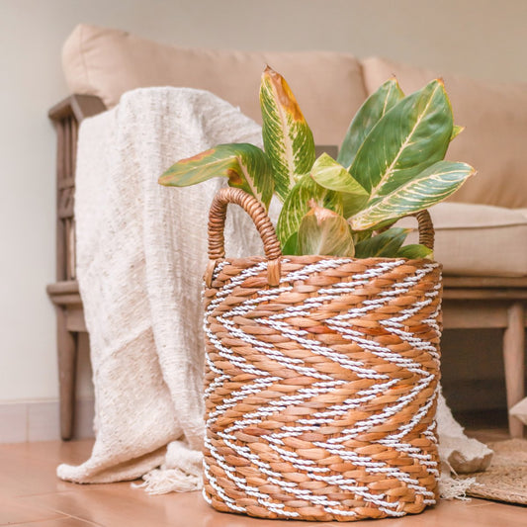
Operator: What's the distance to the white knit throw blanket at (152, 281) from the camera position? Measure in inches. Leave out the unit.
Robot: 74.5
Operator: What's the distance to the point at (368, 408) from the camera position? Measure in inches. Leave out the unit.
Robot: 61.2
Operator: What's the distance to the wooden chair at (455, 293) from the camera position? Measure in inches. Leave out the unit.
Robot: 90.5
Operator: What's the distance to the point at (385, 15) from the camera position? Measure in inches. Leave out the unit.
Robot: 123.7
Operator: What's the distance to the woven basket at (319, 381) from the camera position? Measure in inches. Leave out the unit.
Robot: 60.9
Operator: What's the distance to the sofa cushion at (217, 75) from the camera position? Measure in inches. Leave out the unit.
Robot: 99.9
